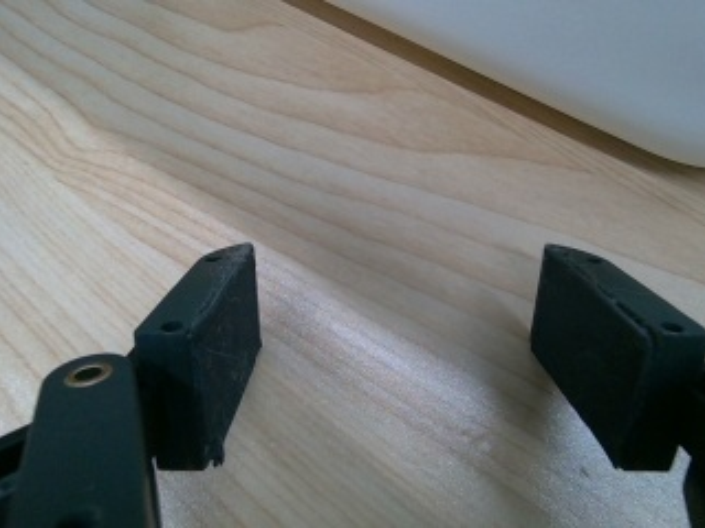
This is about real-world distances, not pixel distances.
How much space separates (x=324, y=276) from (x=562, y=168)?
0.071 metres

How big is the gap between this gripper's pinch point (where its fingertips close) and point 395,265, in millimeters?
7

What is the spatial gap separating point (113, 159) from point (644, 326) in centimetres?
13.0

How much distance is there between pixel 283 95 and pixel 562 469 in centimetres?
12.1

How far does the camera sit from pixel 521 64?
12.3cm

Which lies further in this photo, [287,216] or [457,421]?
[287,216]

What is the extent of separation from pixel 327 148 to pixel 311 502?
0.289 feet

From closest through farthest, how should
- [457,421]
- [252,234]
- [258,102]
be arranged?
[457,421] → [252,234] → [258,102]

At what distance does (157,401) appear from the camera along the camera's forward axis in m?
0.062

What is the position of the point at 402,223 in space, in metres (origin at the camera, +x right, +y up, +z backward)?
(0.012, 0.010, -0.121)

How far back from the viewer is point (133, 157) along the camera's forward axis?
5.19 inches

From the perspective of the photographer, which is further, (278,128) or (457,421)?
(278,128)

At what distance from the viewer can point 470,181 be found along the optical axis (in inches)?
5.00

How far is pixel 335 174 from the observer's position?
0.421 feet

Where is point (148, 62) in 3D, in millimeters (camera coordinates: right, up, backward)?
(-64, 64, -151)

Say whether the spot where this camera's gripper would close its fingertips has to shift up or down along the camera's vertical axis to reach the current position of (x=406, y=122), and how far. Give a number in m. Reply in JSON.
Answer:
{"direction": "up", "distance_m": 0.047}

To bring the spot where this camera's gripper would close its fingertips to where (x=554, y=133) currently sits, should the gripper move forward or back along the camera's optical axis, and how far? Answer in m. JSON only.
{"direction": "forward", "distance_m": 0.023}

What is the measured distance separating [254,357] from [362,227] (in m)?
0.042

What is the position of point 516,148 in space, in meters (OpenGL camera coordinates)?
(0.046, 0.032, -0.132)

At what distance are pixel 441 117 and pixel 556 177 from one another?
0.119 feet

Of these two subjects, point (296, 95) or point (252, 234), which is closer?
point (252, 234)

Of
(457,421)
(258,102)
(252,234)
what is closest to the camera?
(457,421)

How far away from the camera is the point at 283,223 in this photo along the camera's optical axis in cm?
12.1

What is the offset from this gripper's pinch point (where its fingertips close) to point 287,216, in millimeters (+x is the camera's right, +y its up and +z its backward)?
(-27, 18, -10)

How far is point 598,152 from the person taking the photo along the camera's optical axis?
0.131 m

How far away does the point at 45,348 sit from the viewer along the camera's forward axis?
106 mm

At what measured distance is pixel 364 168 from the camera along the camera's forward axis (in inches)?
5.09
